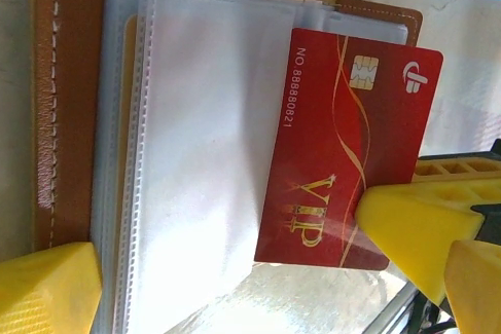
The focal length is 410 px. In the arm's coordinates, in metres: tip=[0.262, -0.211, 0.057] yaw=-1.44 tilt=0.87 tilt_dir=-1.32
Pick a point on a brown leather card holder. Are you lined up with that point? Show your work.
Brown leather card holder: at (69, 69)
Spot straight below the gripper: (193, 217)
Gap right in the image ≈ -0.023 m
Gap up in the image ≈ 0.045 m
Image right, in the arm's axes = (cos(yaw), sin(yaw)) = (cos(-1.44), sin(-1.44)) = (0.130, -0.991)
Image up, in the arm's axes = (-sin(yaw), cos(yaw)) = (0.991, 0.130)
Move = gap right × image right + gap up × image up = -0.023 × (0.130, -0.991) + 0.045 × (0.991, 0.130) = (0.042, 0.029) m
Target = tip + move = (0.262, -0.211) + (0.042, 0.029) = (0.304, -0.182) m
Distance to move = √(0.042² + 0.029²) = 0.051 m
Lined up (within 0.02 m)? 0.051 ≥ 0.02, so no
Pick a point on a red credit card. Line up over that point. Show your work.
Red credit card: at (346, 141)
Spot straight below the gripper: (193, 217)
Gap right in the image ≈ 0.055 m
Gap up in the image ≈ 0.008 m
Image right, in the arm's axes = (cos(yaw), sin(yaw)) = (cos(-1.44), sin(-1.44)) = (0.130, -0.991)
Image up, in the arm's axes = (-sin(yaw), cos(yaw)) = (0.991, 0.130)
Move = gap right × image right + gap up × image up = 0.055 × (0.130, -0.991) + 0.008 × (0.991, 0.130) = (0.015, -0.053) m
Target = tip + move = (0.262, -0.211) + (0.015, -0.053) = (0.277, -0.264) m
Distance to move = √(0.015² + (-0.053)²) = 0.055 m
Lined up to begin with (within 0.02 m)? 0.055 ≥ 0.02, so no
